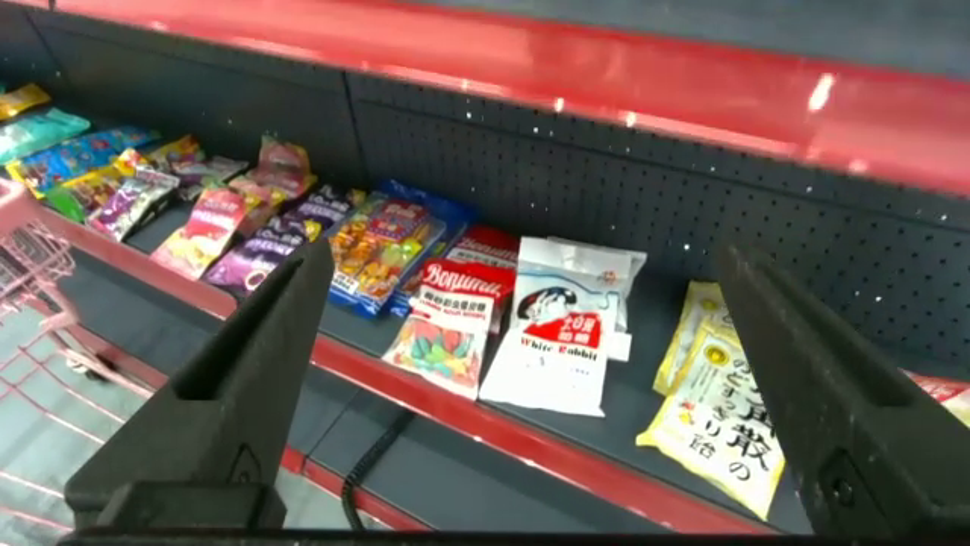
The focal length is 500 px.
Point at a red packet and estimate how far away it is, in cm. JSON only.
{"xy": [452, 310], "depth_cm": 61.2}
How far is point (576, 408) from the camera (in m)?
0.545
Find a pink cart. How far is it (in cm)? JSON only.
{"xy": [37, 273], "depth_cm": 55.0}
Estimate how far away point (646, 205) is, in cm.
64.0
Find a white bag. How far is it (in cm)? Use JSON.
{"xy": [564, 328], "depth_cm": 58.2}
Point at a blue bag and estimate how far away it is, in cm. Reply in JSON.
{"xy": [385, 249], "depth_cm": 70.1}
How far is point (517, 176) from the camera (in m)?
0.704
